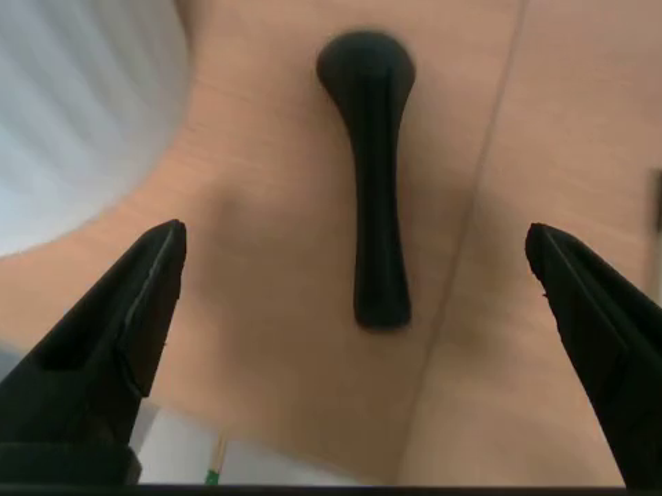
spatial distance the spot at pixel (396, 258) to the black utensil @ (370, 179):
3.7 cm
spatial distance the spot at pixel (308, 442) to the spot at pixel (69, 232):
13.6 cm
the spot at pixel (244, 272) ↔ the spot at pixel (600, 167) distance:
18.2 cm
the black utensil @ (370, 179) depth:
20.2 cm
